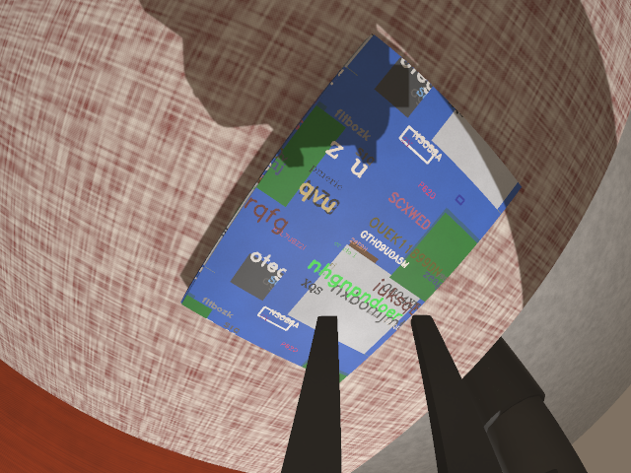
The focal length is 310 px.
**How far does the spot at pixel (x=580, y=212) sit from the book at (x=354, y=215)? Report lengths in centimetres.**
19.7 centimeters

**is the camera less than 9.4 centimeters away from the book at (x=354, y=215)**
no

**distance from camera to the spot at pixel (x=507, y=110)? Report lengths in centimetres.**
15.5 centimeters

